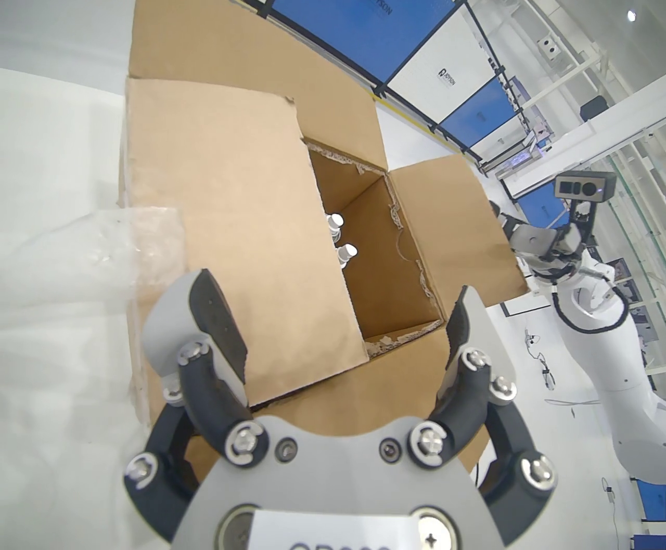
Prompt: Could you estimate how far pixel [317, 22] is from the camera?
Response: 1868 millimeters

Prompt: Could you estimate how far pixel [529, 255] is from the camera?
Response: 331 millimeters

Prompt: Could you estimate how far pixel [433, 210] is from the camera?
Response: 355 millimeters

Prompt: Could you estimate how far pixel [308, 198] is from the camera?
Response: 211 millimeters

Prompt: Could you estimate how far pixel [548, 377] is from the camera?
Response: 2918 millimeters

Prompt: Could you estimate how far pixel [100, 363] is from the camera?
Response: 213 millimeters

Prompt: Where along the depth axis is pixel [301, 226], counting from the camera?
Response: 199 millimeters

